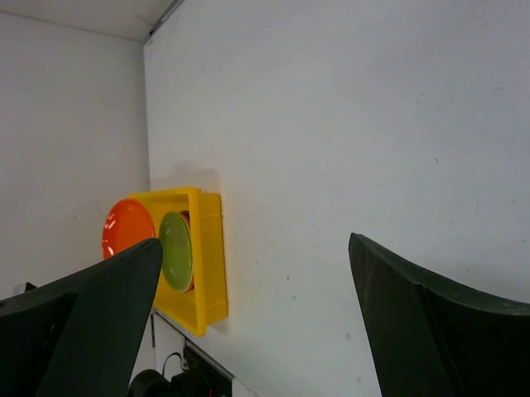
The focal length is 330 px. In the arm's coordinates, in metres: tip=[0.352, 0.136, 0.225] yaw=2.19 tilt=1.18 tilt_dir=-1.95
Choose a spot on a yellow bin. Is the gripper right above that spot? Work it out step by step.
Yellow bin: at (199, 308)
Where the gripper would land: (451, 223)
Gap right in the picture ≈ -0.358 m
Gap up in the picture ≈ -0.142 m
Picture right, in the arm's axes = (cos(yaw), sin(yaw)) = (cos(2.19), sin(2.19)) = (-0.580, 0.814)
Picture up, in the arm's axes = (-sin(yaw), cos(yaw)) = (-0.814, -0.580)
Move = gap right * picture right + gap up * picture up = -0.358 * (-0.580, 0.814) + (-0.142) * (-0.814, -0.580) = (0.323, -0.209) m
Target = tip + move = (0.352, 0.136) + (0.323, -0.209) = (0.675, -0.073) m
Distance to move = sqrt(0.323^2 + (-0.209)^2) = 0.385 m
Lined up (within 0.02 m)? 0.385 >= 0.02, so no
